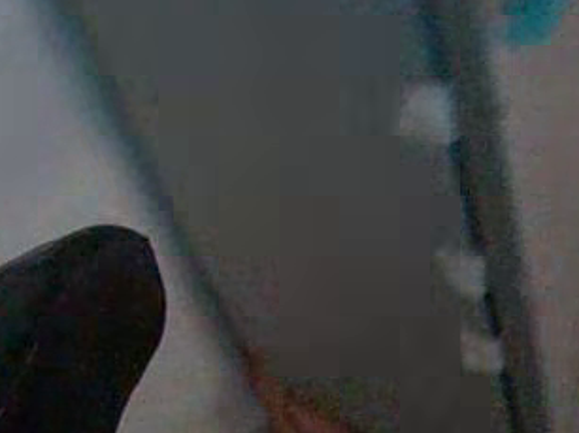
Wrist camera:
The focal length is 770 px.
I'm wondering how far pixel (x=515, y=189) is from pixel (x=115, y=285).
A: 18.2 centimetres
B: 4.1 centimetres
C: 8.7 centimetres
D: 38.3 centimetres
D: 38.3 centimetres
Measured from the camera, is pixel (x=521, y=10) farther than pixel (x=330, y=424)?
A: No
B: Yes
A: No
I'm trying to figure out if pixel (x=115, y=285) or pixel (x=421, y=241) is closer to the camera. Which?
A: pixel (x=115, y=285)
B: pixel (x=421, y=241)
A: pixel (x=115, y=285)
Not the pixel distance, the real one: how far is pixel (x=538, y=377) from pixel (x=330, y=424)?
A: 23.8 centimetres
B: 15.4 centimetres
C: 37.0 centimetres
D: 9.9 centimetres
C: 37.0 centimetres
